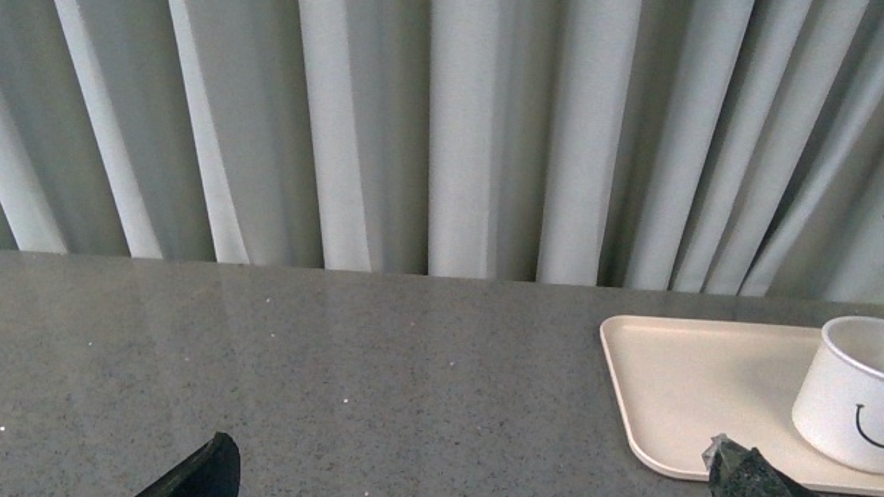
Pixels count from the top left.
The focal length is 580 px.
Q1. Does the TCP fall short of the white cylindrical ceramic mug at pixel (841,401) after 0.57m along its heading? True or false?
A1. False

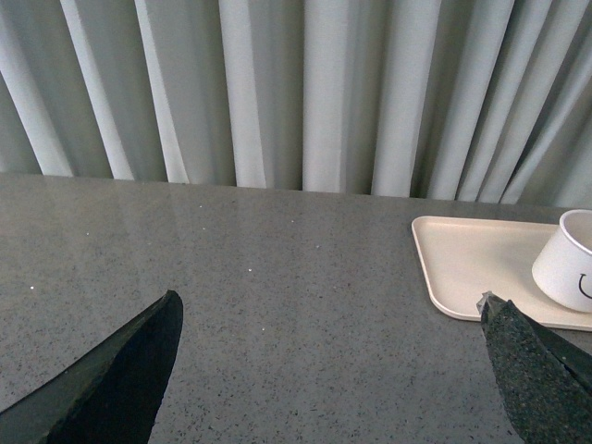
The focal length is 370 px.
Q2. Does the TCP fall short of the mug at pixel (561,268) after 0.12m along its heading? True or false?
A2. True

